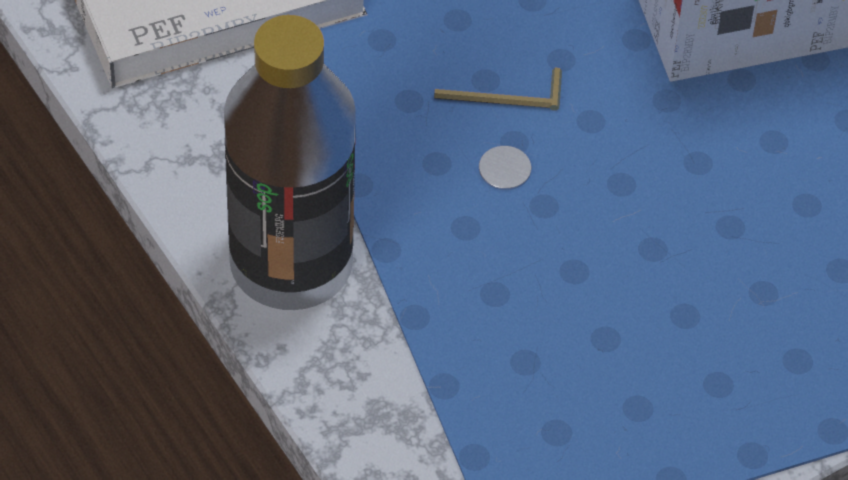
Could you estimate how far the hex key at [509, 99] is from the camera in m? A rough figure will do. Digits only. Answer: 1.5
camera distance: the bottle at [290, 170] less than the point at [58, 160]? Answer yes or no. Answer: Yes.
Could you estimate how far the point at [256, 266] is from the camera in m? A rough figure will do. Digits only. Answer: 1.4
How far from the camera would you say the coin at [505, 167] is in m? A rough figure will do. Digits only. Answer: 1.5
Estimate the distance between the camera and the point at [331, 191]. (Unit: m) A rough figure will do. Digits only. Answer: 1.4
How far is the point at [35, 121] from where the picture was taken in m? A rough figure will do. Digits only. Answer: 2.3
